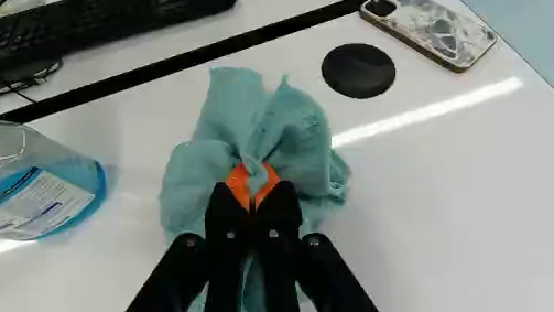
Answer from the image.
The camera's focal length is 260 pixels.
**Question:** How wide does the hand have to open to take the flat black round disc?
**Answer:** Roughly 9.1 cm.

**Question:** how far the marbled case from the black keyboard
**Answer:** I get 47.1 cm.

**Question:** Range to the marbled case?
**Answer:** Roughly 34.0 cm from the viewpoint.

